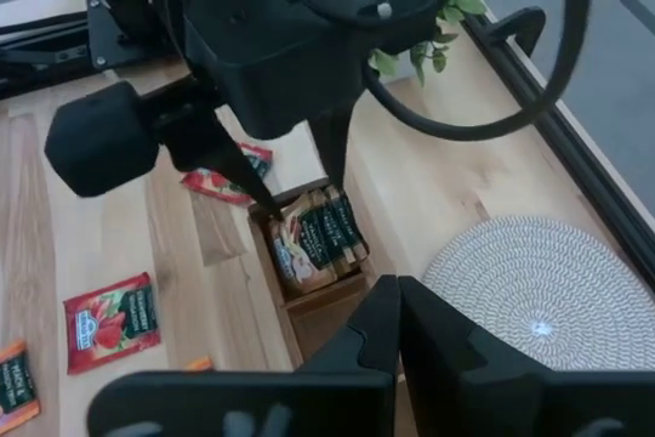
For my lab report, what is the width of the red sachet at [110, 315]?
7 centimeters

